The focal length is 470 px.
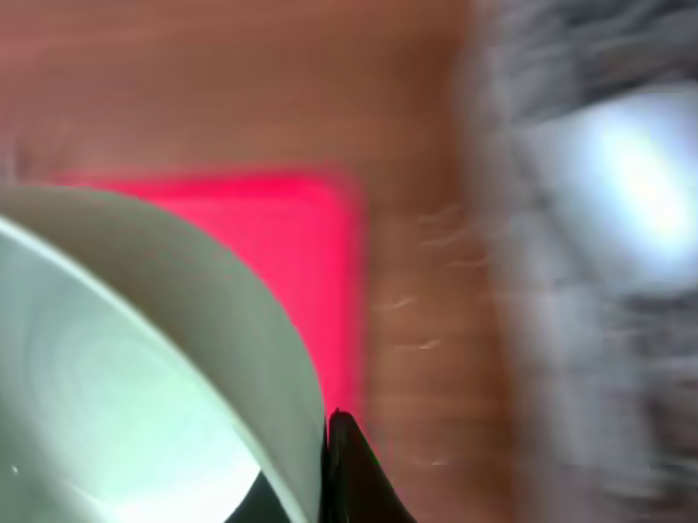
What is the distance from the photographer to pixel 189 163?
1.322 ft

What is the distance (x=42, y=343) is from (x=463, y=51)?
397mm

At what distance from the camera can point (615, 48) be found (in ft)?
1.209

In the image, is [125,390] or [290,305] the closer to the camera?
[125,390]

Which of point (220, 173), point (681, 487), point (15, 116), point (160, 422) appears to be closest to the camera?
point (160, 422)

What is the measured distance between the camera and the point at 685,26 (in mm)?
356

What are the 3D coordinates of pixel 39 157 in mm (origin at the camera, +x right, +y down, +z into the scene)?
(-288, -97, 420)

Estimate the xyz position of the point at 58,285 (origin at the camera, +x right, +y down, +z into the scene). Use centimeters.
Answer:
(-7.4, 0.6, 11.5)

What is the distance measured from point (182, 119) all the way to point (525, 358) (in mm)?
345

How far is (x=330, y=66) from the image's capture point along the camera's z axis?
41.7cm

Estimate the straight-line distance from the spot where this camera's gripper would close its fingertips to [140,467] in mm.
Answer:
55

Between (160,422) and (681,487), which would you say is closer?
(160,422)

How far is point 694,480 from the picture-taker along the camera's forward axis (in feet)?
1.008

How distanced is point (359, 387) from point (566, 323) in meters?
0.152

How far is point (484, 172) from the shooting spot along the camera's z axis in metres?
0.377

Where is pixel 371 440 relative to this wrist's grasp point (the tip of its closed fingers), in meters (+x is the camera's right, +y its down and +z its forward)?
(0.021, 0.091, 0.236)

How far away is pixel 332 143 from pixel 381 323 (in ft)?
0.513

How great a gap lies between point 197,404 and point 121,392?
2.1 cm

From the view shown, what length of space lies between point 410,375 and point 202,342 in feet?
0.959

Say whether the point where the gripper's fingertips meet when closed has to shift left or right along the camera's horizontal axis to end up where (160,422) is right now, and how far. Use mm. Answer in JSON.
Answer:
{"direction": "left", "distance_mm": 42}

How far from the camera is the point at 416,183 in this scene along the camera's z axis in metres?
0.380

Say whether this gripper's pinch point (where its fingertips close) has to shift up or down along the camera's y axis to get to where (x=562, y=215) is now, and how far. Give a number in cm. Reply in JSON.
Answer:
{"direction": "up", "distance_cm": 6.7}

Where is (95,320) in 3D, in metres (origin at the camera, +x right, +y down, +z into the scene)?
(-0.065, 0.015, 0.117)

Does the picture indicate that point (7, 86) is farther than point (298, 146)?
Yes

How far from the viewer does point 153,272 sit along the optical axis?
6.8 centimetres

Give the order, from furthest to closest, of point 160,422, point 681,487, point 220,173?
point 220,173 > point 681,487 > point 160,422

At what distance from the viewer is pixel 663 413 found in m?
0.318
